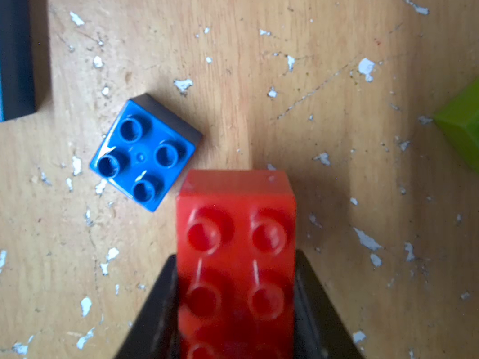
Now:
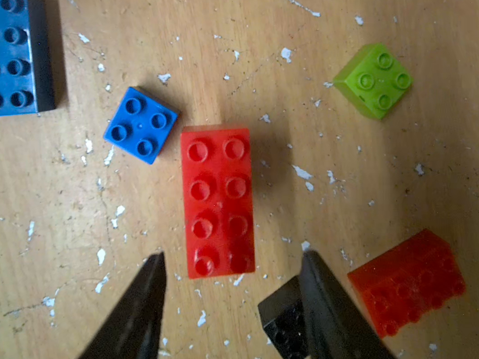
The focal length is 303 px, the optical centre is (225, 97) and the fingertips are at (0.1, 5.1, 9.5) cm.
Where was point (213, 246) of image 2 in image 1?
out of view
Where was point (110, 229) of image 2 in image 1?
[98, 275]
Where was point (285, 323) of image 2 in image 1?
out of view
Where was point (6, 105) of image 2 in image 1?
out of view
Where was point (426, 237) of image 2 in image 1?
out of view
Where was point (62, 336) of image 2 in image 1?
out of view
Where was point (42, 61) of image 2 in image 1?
[15, 48]
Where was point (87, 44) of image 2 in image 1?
[80, 27]
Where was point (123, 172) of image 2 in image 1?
[120, 206]
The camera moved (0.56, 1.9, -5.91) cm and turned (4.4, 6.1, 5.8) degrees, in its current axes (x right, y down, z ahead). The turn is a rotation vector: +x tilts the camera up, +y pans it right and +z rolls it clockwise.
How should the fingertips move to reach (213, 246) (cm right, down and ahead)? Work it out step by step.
Same point in image 1: out of view, so can't triangulate
Depth by eye ≈ 13.5 cm
Right of the camera ≈ -0.5 cm
Down from the camera ≈ 6.2 cm
Offset = (right, down, depth) − fingertips = (-0.5, 6.2, 13.5) − (0.1, 5.1, 9.5) = (-0.6, 1.1, 4.0) cm
Would the fingertips close on that exact spot? no
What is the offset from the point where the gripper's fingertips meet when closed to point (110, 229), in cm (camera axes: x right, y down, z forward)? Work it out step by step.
Same point in image 1: (98, 275)
Lens distortion: small
With the camera's turn undone = (98, 275) rotated by (-4.4, -6.1, -5.8) degrees = (72, 333)
Shift in y = 333 − 229 = 104 px
Pixels from centre = 333 − 97 = 236 px
Depth = (focal length × move down − pixels from centre × move ahead) / shift = (303 × 1.9 − 236 × (-5.91)) / 104 = (575.7 − (-1394.76)) / 104 = 1970.46 / 104 = 18.9 cm
Right of the camera ≈ -7.2 cm
Down from the camera ≈ 7.7 cm
Offset = (right, down, depth) − fingertips = (-7.2, 7.7, 18.9) − (0.1, 5.1, 9.5) = (-7.3, 2.6, 9.4) cm
Would the fingertips close on that exact spot? no
